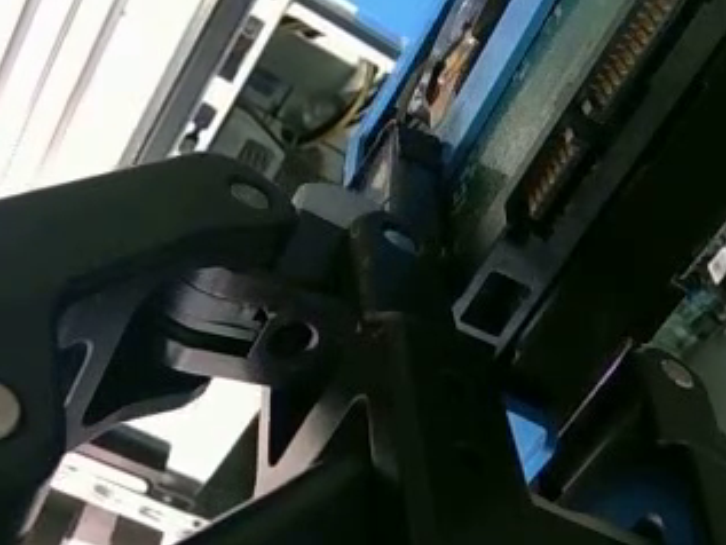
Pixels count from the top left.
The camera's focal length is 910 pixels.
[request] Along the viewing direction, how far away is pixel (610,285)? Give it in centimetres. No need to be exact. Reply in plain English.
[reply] Pixel (610,285) is at a depth of 12 cm.
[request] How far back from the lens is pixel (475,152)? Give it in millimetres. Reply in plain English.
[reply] The distance from the camera to pixel (475,152) is 146 mm.
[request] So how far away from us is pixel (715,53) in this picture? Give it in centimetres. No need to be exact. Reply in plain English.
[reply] The estimated depth of pixel (715,53) from the camera is 10 cm.
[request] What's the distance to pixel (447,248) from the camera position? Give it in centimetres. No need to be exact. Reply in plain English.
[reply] Looking through the camera, pixel (447,248) is about 13 cm away.
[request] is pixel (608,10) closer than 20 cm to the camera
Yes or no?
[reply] Yes
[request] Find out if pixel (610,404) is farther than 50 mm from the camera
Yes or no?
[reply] Yes
